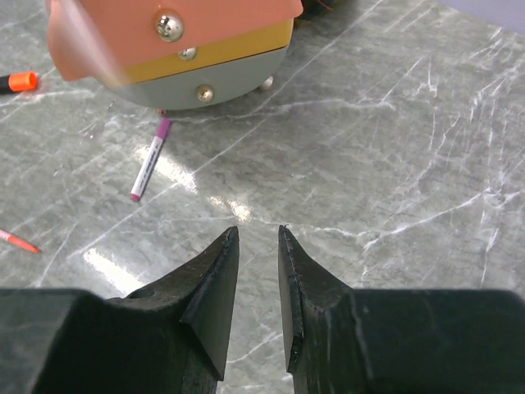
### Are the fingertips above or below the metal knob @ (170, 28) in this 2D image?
Below.

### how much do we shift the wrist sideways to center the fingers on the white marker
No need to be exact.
Left 6 inches.

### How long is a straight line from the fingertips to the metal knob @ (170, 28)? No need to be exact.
7 inches.

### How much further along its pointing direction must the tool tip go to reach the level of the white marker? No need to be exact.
9 inches.

